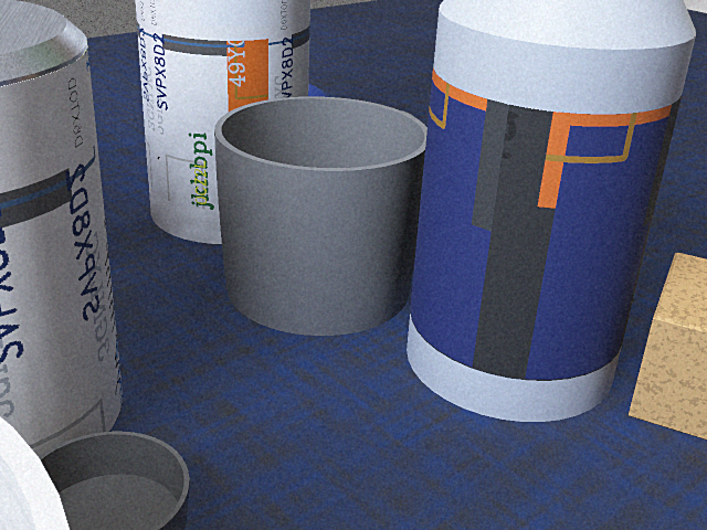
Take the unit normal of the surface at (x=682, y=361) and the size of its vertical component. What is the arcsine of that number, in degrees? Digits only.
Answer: 0
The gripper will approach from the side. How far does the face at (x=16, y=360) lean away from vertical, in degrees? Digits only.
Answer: 0
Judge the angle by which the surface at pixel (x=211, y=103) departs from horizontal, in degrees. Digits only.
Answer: 90
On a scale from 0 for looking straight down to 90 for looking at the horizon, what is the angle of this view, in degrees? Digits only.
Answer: 61
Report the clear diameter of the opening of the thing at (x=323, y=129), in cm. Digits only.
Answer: 6.8
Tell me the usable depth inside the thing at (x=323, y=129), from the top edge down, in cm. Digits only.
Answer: 5.7
